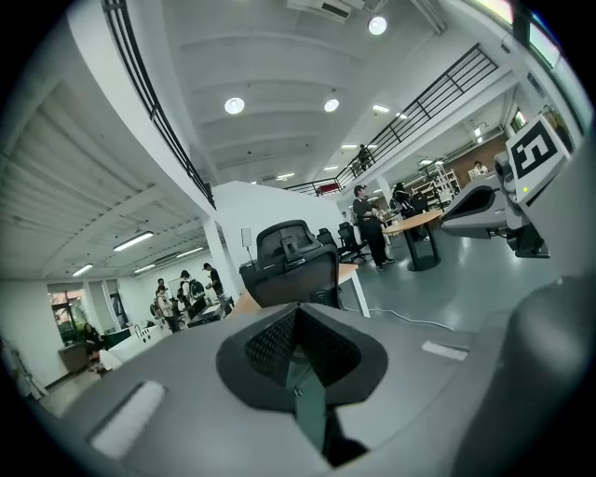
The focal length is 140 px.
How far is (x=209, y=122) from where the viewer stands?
3.393 meters

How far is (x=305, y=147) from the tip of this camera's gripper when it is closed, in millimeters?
7793

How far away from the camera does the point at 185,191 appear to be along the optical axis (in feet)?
5.430

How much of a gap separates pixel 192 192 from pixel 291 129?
17.121ft

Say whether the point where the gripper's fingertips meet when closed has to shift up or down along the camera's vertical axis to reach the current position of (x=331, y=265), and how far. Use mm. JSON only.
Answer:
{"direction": "down", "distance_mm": 110}

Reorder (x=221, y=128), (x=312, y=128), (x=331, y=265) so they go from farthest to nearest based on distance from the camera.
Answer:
1. (x=312, y=128)
2. (x=221, y=128)
3. (x=331, y=265)

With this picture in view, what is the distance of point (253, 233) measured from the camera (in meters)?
3.565

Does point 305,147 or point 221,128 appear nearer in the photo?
point 221,128

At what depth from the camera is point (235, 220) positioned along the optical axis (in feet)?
11.608

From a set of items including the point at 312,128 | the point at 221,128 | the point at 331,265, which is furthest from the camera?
the point at 312,128

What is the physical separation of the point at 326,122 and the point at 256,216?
529.0cm

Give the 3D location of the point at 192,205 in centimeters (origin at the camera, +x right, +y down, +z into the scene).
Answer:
(-177.7, -51.6, 201.5)

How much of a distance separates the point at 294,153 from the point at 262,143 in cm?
187.9

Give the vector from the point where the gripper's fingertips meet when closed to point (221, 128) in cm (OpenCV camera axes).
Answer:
(-267.4, -381.4, 370.3)

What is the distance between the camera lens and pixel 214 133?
12.762 feet

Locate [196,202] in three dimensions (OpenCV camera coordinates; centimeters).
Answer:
(-172.3, -57.2, 206.9)

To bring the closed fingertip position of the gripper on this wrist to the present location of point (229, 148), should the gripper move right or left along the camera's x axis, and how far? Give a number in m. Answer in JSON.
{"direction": "left", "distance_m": 2.781}

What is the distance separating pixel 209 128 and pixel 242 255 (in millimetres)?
4445

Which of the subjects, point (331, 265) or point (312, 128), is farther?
point (312, 128)

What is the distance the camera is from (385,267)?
8.390 feet

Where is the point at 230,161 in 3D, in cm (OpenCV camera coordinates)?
(-300.4, -332.5, 549.4)

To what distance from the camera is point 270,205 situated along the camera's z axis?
12.635ft

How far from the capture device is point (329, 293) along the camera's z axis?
76.4 cm

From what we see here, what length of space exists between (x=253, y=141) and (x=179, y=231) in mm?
4534

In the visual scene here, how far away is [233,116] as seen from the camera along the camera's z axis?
11.853 ft

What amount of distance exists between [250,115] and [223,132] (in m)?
1.164

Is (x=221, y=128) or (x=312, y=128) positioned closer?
(x=221, y=128)
